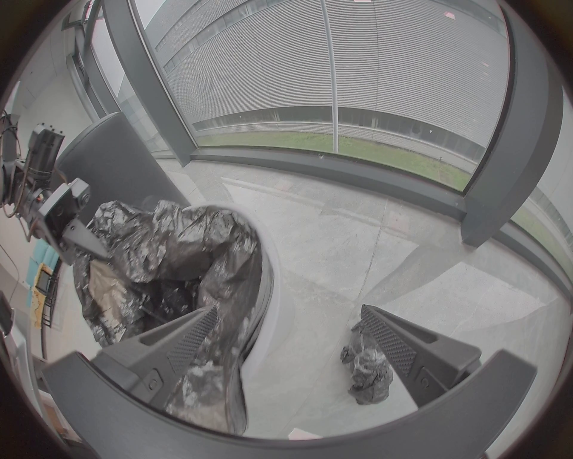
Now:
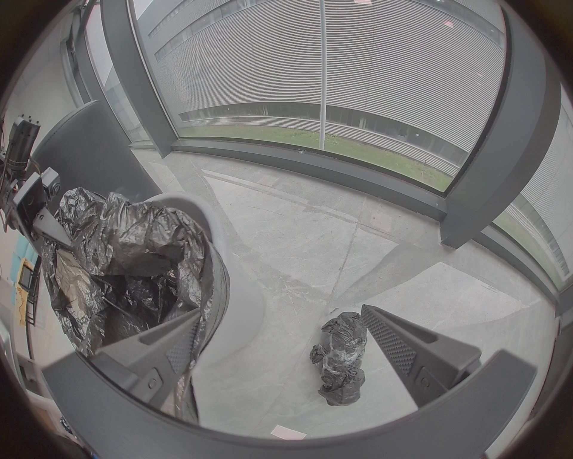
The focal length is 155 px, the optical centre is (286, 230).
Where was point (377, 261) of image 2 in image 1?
[401, 262]
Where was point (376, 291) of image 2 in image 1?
[402, 292]
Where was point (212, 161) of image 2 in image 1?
[231, 169]
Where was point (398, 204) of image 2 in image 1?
[419, 205]
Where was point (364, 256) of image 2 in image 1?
[388, 258]
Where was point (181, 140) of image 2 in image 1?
[199, 149]
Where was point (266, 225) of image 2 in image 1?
[292, 231]
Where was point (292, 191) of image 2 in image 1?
[314, 196]
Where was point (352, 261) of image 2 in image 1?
[377, 263]
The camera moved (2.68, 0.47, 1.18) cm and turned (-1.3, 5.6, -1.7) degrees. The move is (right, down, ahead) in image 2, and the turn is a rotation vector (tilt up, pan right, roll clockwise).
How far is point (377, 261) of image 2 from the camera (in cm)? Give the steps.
Same point in image 1: (401, 262)
Lens distortion: too large to triangulate
Estimated depth ≈ 33.5 cm
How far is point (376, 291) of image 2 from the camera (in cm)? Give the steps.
Same point in image 1: (402, 292)
Lens distortion: too large to triangulate
Estimated depth ≈ 29.8 cm
